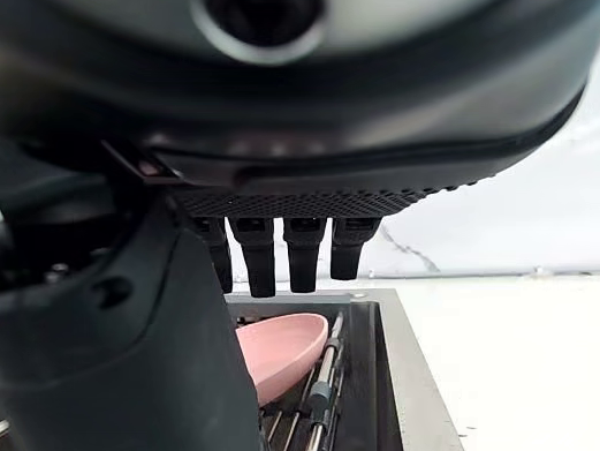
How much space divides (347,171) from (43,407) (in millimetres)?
64

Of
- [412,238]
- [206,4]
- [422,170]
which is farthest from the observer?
[412,238]

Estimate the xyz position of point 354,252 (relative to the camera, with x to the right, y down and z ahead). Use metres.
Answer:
(0.022, 0.011, 0.140)

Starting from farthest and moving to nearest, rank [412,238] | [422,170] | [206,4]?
1. [412,238]
2. [422,170]
3. [206,4]

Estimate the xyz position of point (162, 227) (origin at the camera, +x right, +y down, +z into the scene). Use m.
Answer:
(-0.025, 0.000, 0.062)

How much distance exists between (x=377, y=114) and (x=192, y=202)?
46mm

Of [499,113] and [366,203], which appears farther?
[366,203]

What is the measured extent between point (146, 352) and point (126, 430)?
0.015 m

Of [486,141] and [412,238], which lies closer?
[486,141]

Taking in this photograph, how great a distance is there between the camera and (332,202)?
87 mm

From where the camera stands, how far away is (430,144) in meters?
0.066

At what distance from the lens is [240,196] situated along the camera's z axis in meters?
0.082

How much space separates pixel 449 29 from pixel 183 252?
56 mm

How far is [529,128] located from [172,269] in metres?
0.071

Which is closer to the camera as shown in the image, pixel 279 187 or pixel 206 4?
pixel 206 4

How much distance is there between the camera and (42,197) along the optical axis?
54 millimetres

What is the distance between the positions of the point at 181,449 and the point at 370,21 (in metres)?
0.078

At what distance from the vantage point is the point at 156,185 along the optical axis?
0.066 meters

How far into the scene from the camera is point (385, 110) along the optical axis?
6.0 centimetres

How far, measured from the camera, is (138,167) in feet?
0.204

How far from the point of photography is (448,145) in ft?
0.220

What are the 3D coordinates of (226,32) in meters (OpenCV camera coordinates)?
(-0.011, -0.028, 0.052)

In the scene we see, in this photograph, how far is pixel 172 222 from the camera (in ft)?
0.211
